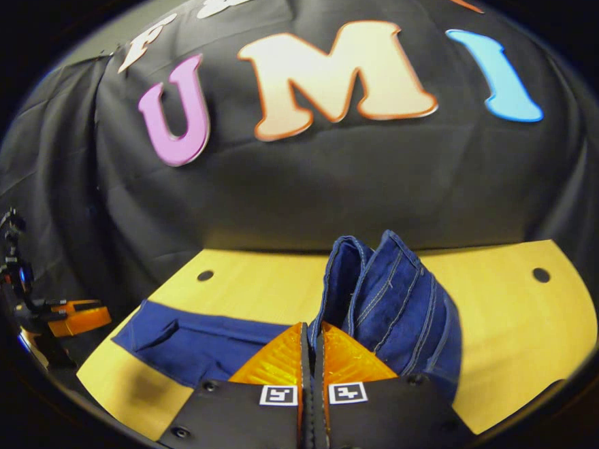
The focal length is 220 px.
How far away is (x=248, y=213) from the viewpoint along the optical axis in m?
0.520

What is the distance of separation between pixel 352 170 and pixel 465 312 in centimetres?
35.9

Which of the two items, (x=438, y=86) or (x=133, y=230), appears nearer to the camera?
(x=438, y=86)

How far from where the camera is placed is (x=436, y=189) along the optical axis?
362 millimetres

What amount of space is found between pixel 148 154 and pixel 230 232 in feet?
1.201

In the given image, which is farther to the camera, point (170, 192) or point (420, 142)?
point (170, 192)

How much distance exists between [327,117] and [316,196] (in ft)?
0.598

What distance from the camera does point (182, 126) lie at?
41.1cm

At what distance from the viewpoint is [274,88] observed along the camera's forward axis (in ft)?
1.063

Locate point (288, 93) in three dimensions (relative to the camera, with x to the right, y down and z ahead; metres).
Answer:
(-0.024, -0.267, 0.326)

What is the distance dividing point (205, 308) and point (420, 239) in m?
0.509

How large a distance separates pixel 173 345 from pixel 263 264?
1.053 ft

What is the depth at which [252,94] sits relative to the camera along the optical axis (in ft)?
1.130

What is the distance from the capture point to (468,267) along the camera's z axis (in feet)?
1.176

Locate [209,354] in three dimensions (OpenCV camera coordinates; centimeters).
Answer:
(-15.5, 24.6, 28.3)

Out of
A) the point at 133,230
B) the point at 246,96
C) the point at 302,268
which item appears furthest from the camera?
the point at 133,230

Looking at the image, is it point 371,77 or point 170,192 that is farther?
point 170,192

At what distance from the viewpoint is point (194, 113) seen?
38.5cm

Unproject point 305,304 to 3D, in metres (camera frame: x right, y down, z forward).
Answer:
(0.010, 0.171, 0.385)

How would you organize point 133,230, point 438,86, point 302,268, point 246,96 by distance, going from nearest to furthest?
1. point 438,86
2. point 246,96
3. point 302,268
4. point 133,230

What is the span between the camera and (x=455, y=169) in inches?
12.79

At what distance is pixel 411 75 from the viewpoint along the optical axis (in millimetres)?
245

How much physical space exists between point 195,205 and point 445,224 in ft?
2.052
